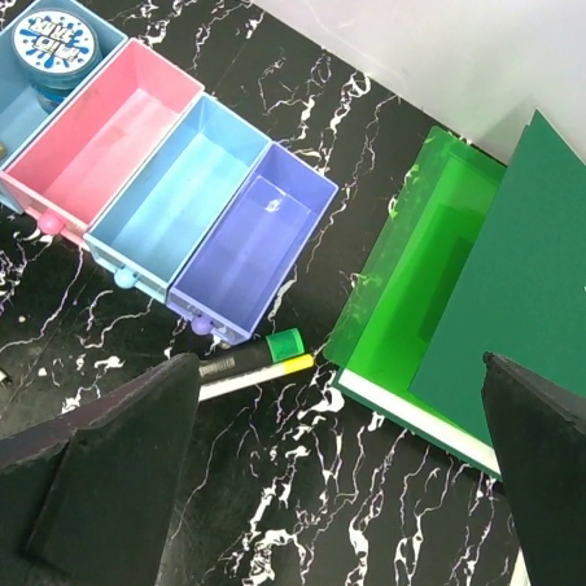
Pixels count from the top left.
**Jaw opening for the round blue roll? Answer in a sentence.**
The breadth of the round blue roll is about 6.6cm.

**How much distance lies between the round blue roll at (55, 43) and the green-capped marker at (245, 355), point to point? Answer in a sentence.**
The distance from the round blue roll to the green-capped marker is 30.8cm.

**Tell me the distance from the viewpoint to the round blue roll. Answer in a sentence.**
The scene depth at the round blue roll is 41.2cm.

